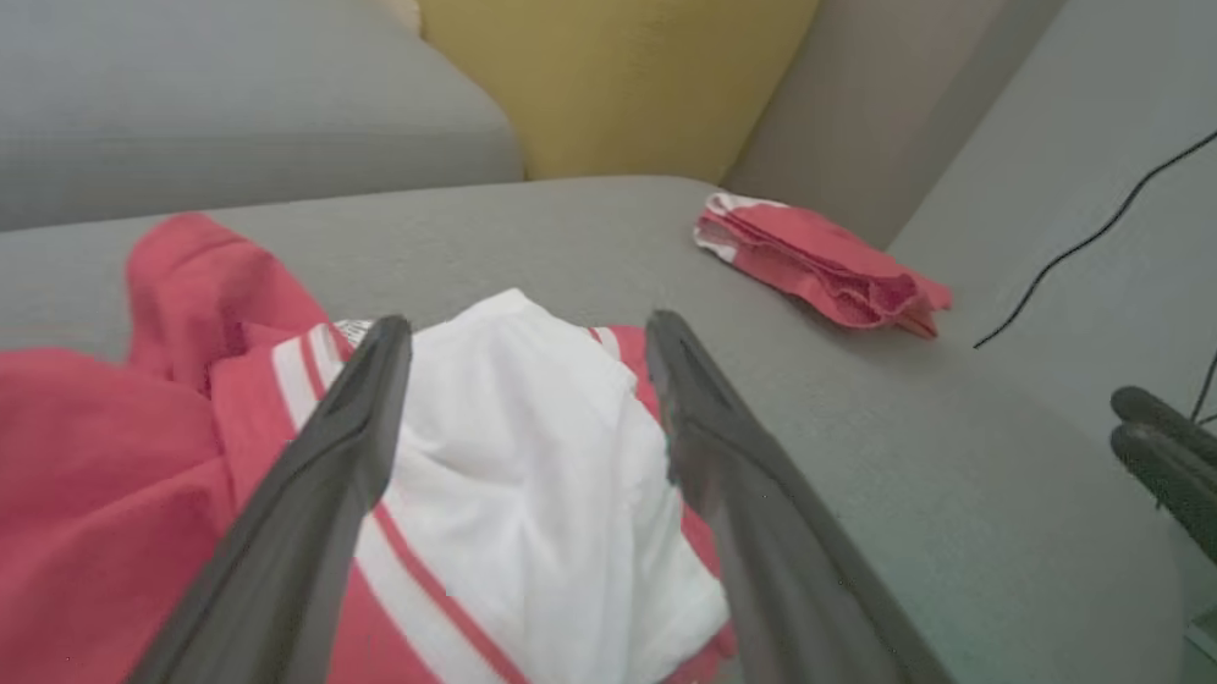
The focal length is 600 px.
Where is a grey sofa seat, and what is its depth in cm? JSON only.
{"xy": [994, 512], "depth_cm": 30.9}
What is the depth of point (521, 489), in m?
0.152
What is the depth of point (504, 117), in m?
0.697
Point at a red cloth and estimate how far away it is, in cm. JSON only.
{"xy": [782, 243], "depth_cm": 40.7}
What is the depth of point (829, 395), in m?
0.339
